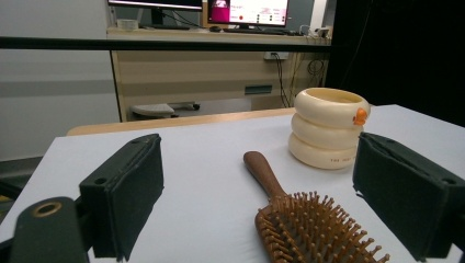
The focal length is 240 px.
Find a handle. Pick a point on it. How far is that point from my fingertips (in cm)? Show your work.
Where the fingertips would meet: at (253, 147), depth ≈ 11.4 cm
Handle: at (257, 164), depth ≈ 31.5 cm
Ahead = object depth - fingertip depth = 31.5 - 11.4 = 20.1 cm
Right of the fingertips ≈ 2.2 cm
Down from the fingertips ≈ 3.7 cm
Straight-line distance = √(ahead² + right² + down²) = √(20.1² + 2.2² + 3.7²) = 20.6 cm
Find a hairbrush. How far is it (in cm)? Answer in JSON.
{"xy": [307, 229], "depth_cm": 19.6}
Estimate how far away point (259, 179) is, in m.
0.30
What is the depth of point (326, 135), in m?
0.32
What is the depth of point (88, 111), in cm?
131.0
